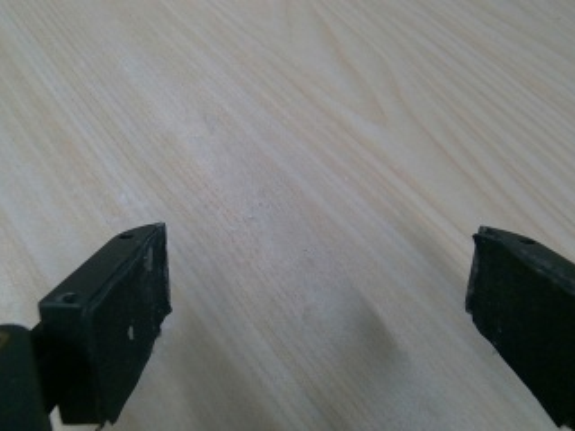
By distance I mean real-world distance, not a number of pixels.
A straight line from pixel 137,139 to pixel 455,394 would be 13.2 cm long.
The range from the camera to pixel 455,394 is 12.0 cm.
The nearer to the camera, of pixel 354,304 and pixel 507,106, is pixel 354,304.
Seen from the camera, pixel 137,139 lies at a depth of 13.4 cm.
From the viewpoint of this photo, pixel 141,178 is 12.8 cm away.
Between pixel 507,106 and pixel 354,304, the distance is 12.2 cm.
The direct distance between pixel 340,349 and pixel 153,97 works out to 10.9 cm.
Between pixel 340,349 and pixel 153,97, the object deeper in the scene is pixel 153,97.
